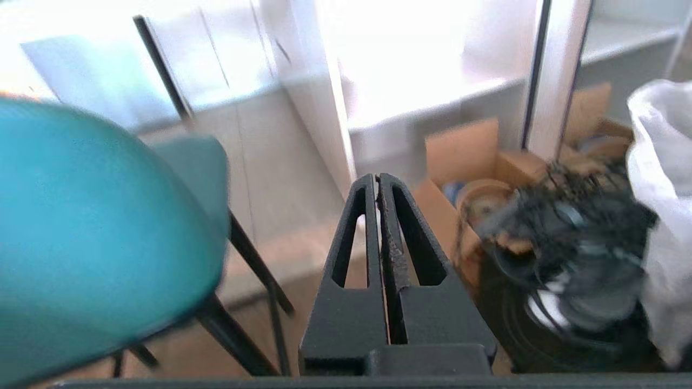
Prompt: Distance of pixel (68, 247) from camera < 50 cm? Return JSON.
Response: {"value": true}

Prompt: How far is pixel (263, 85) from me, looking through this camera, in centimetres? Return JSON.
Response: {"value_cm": 248.1}

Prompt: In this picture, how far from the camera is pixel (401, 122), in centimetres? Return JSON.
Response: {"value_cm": 128.6}

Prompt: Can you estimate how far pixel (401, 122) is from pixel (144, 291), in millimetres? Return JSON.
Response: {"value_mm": 1095}

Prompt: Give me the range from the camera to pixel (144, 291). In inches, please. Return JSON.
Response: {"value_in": 13.0}

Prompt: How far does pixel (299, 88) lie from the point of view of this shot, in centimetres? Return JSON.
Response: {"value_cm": 147.8}

